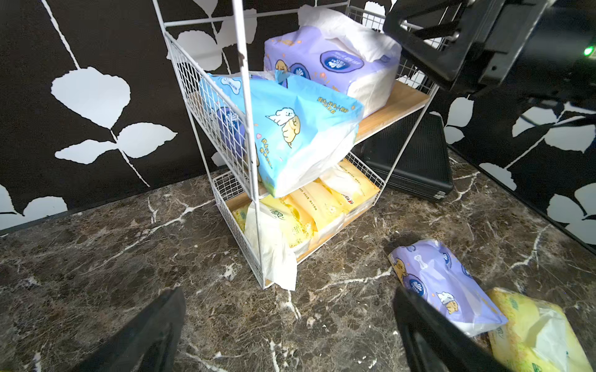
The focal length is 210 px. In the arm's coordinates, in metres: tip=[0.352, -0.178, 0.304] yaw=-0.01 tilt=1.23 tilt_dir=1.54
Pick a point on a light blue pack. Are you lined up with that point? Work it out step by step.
Light blue pack: at (307, 118)
Where the gripper would land if it went straight down: (279, 364)
Error right in the image ≈ 0.011 m
Error up in the image ≈ 0.117 m
Image right, in the arm's axes = (cos(yaw), sin(yaw)) = (cos(-0.01), sin(-0.01)) = (1.000, -0.010)
Image up, in the arm's axes = (-sin(yaw), cos(yaw)) = (0.010, 1.000)
Move = error right × image right + error up × image up = 0.011 × (1.000, -0.010) + 0.117 × (0.010, 1.000) = (0.012, 0.117) m
New position = tip + move = (0.352, -0.178) + (0.012, 0.117) = (0.364, -0.061) m
Distance to move = √(0.012² + 0.117²) = 0.118 m
Lined up (within 0.02 m)? 0.118 ≥ 0.02, so no
